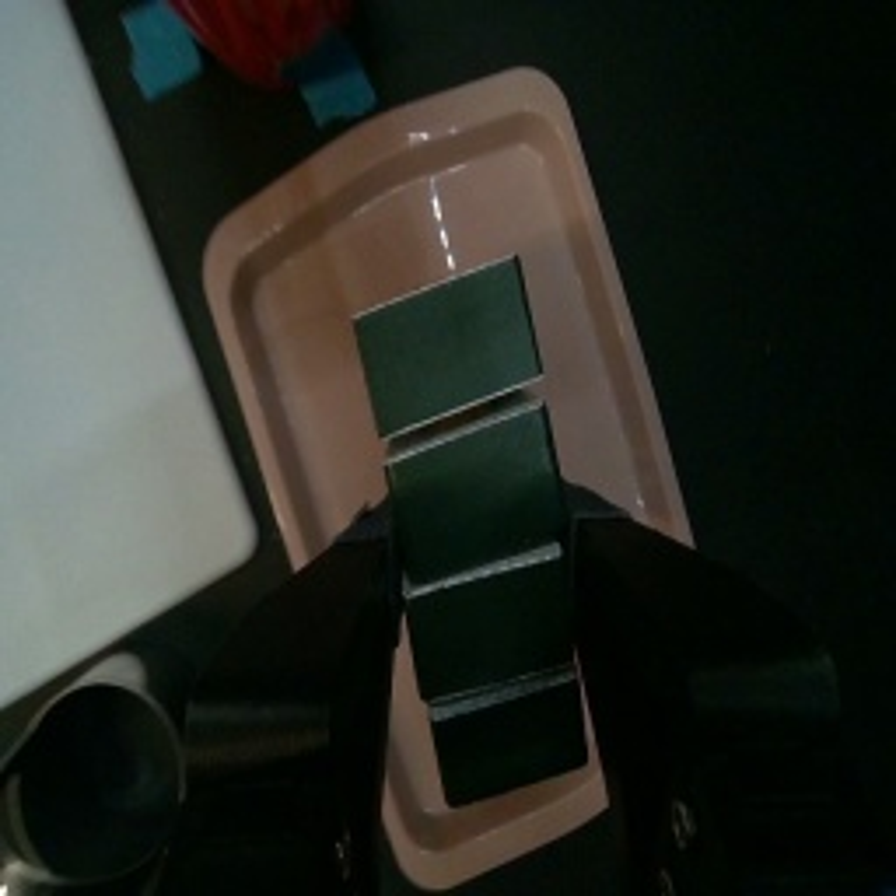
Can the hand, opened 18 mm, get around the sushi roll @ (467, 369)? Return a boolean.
False
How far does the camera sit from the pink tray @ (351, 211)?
Approx. 211 mm
